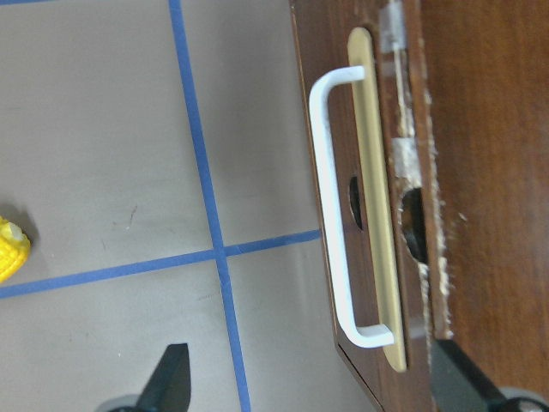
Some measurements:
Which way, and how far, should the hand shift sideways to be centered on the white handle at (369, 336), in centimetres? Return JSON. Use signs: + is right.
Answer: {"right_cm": 4.3}
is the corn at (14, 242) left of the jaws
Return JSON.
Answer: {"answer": true}
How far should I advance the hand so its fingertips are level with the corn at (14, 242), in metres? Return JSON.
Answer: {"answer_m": 0.155}
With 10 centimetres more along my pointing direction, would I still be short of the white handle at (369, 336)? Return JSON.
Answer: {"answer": false}
